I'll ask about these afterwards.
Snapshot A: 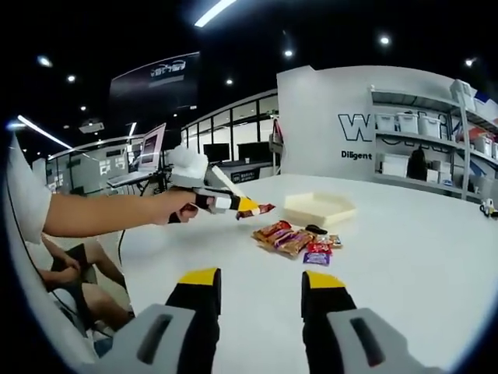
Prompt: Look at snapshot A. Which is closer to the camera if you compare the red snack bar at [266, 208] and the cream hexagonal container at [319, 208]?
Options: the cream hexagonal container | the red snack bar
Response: the red snack bar

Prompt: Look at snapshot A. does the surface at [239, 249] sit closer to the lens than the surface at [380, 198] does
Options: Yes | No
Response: Yes

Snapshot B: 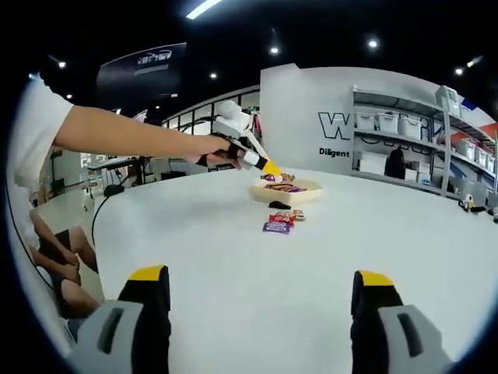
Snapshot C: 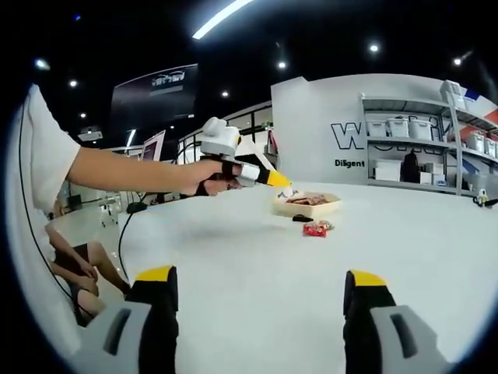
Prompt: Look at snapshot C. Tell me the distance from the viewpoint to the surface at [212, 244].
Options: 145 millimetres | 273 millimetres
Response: 273 millimetres

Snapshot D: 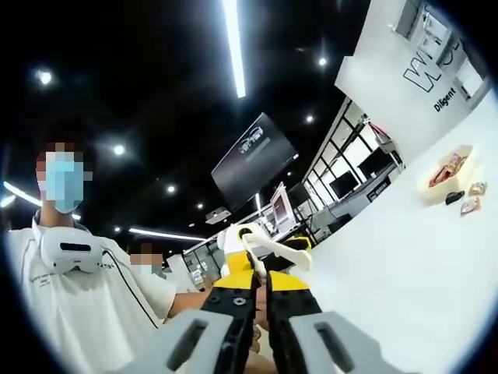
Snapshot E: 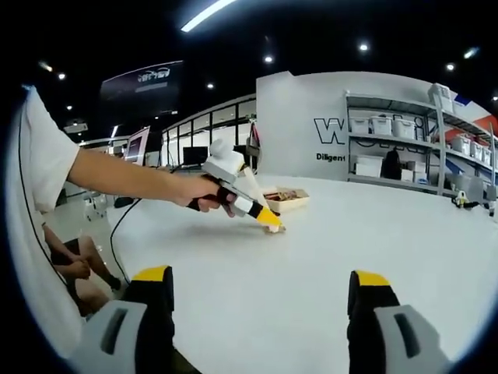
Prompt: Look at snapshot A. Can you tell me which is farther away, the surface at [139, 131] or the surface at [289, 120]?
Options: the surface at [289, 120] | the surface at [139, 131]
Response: the surface at [139, 131]

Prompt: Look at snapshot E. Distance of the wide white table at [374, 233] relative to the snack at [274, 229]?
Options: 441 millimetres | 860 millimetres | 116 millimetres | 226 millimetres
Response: 226 millimetres

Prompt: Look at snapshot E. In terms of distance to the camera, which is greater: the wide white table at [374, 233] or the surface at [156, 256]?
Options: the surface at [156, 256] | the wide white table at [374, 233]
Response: the wide white table at [374, 233]

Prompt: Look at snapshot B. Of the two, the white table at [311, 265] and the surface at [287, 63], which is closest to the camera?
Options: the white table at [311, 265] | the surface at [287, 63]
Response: the white table at [311, 265]

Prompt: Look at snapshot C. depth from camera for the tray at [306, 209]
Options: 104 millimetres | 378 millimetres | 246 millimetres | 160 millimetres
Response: 378 millimetres

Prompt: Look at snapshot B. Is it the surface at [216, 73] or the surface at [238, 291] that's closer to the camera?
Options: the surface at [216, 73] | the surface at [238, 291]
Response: the surface at [238, 291]

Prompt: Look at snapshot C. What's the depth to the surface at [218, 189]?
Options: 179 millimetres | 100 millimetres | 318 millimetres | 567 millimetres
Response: 318 millimetres

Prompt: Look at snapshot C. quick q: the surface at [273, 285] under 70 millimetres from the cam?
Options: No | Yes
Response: No

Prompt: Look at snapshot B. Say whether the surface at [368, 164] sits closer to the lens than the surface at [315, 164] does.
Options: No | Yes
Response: Yes

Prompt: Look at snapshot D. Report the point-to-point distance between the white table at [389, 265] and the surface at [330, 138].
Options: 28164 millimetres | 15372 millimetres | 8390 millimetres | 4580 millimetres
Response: 4580 millimetres

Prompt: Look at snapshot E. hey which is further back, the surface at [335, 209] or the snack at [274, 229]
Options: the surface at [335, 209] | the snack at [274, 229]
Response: the surface at [335, 209]

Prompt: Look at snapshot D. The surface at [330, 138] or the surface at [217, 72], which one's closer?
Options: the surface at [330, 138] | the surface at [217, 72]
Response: the surface at [217, 72]

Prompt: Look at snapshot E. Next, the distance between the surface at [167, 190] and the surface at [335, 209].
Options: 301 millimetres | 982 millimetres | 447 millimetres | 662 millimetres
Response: 447 millimetres

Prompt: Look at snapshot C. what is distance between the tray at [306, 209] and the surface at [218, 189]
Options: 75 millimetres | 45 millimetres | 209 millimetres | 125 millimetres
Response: 209 millimetres

